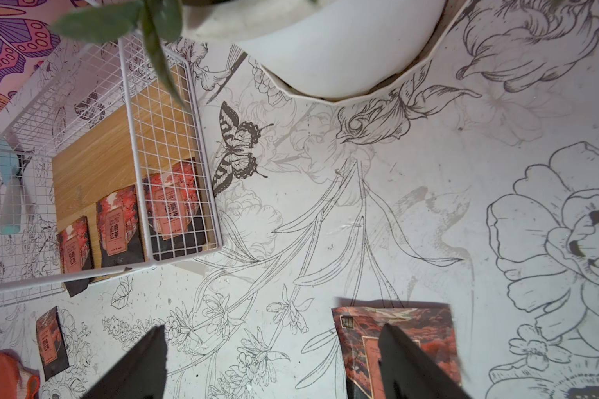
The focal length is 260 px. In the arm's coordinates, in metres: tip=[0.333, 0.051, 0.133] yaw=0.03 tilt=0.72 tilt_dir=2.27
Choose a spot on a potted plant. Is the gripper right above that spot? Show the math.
Potted plant: at (335, 25)
Spot straight below the gripper: (350, 276)
Gap right in the image ≈ 0.020 m (measured parallel to the ground, though from here the point appears left of the landing spot)
Gap up in the image ≈ 0.116 m
Image right, in the arm's axes = (cos(yaw), sin(yaw)) = (cos(0.03), sin(0.03)) = (1.000, 0.030)
Image up, in the arm's axes = (-sin(yaw), cos(yaw)) = (-0.030, 1.000)
Move = gap right * image right + gap up * image up = 0.020 * (1.000, 0.030) + 0.116 * (-0.030, 1.000) = (0.017, 0.117) m
Goal = tip + move = (0.333, 0.051) + (0.017, 0.117) = (0.350, 0.168) m
Distance to move = sqrt(0.017^2 + 0.117^2) = 0.118 m
Lined up (within 0.02 m)? 0.118 >= 0.02, so no
